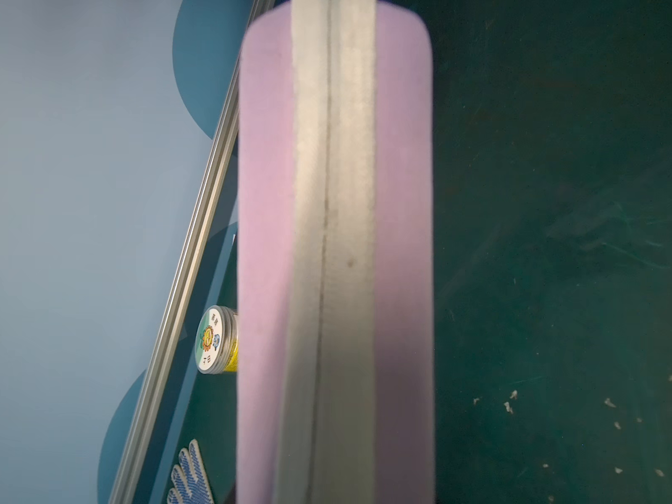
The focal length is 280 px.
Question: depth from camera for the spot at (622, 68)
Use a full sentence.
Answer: The camera sees the spot at (622, 68) at a depth of 8 inches.

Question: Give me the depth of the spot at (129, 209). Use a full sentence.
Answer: The estimated depth of the spot at (129, 209) from the camera is 17 inches.

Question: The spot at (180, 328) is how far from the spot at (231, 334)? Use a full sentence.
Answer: The actual distance between the spot at (231, 334) and the spot at (180, 328) is close to 9 inches.

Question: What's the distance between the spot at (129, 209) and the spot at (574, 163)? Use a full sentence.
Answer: From the spot at (129, 209) to the spot at (574, 163) it is 21 inches.

